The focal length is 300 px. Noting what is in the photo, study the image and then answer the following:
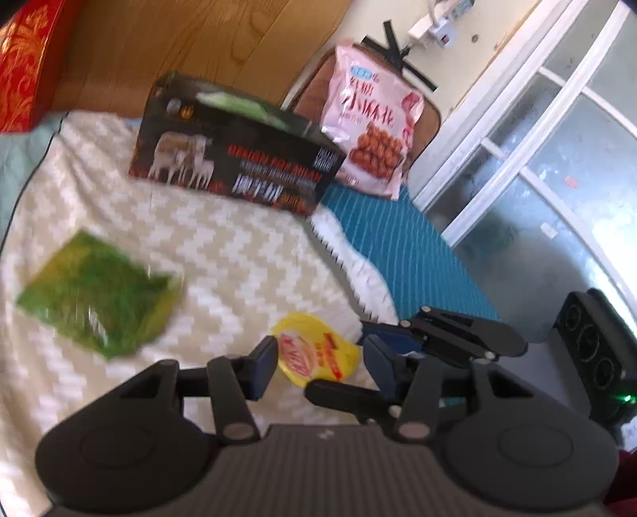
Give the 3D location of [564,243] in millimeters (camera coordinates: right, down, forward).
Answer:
(482, -61, 454)

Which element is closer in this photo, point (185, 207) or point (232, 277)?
point (232, 277)

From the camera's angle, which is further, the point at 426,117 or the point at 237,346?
the point at 426,117

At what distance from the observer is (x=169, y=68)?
28.9 centimetres

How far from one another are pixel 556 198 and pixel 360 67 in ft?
1.497

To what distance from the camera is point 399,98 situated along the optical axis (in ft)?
1.474

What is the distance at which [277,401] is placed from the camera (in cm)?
15.4

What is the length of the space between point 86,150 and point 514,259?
0.735m

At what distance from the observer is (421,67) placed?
47.2 centimetres

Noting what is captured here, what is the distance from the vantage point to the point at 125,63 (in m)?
0.244

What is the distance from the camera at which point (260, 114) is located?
0.931ft

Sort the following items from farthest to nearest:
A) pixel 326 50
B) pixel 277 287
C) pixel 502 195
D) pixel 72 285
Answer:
pixel 502 195
pixel 326 50
pixel 277 287
pixel 72 285

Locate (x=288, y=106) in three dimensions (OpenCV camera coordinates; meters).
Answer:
(-0.063, -0.276, 0.432)

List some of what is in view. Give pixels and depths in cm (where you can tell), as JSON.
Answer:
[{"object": "yellow lid", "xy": [317, 349]}, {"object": "teal mat", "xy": [402, 254], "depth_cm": 38.5}, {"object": "pink snack bag", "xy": [374, 139], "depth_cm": 42.0}, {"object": "green snack packet", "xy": [99, 294], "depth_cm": 12.2}, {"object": "black open-topped box", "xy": [234, 167], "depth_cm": 24.8}]

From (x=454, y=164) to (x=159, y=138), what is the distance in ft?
2.186

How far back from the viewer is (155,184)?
0.221 m

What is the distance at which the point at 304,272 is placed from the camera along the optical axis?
0.249 metres

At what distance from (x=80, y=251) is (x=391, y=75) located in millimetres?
498
